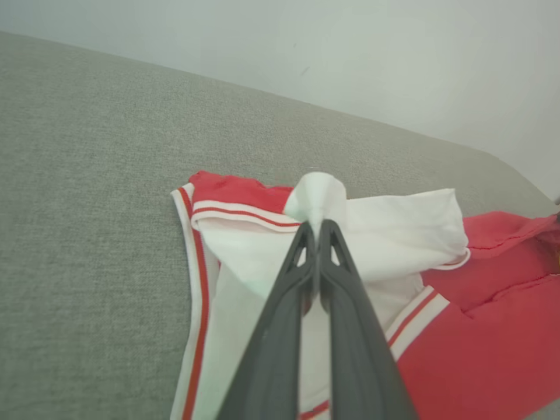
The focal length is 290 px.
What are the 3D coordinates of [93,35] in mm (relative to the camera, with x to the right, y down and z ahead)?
(-274, -257, 443)

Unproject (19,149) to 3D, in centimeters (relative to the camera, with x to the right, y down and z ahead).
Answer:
(-15.2, -3.6, 17.8)

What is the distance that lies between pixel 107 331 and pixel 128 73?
0.254m

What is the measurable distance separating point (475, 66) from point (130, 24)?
0.659 meters

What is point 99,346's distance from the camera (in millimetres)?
123

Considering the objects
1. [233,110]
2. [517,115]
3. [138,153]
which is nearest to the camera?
[138,153]

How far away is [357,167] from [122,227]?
0.226 m

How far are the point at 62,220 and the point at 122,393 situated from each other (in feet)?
0.302

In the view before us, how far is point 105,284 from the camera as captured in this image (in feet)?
0.460

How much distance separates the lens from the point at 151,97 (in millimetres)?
266

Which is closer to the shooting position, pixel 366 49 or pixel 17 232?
pixel 17 232

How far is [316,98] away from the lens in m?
0.567

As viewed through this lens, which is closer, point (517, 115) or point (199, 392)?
point (199, 392)

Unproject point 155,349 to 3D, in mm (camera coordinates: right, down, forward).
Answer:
(-55, 62, 129)

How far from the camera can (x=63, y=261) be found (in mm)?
141

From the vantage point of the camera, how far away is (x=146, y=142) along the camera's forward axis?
0.215 meters

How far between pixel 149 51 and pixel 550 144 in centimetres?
110.0

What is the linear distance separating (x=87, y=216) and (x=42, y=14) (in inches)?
17.25

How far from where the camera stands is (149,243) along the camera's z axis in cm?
16.0

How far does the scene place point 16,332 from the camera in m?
0.118

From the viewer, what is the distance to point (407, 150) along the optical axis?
401 millimetres

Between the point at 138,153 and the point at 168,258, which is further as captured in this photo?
the point at 138,153

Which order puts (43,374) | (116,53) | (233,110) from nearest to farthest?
1. (43,374)
2. (233,110)
3. (116,53)
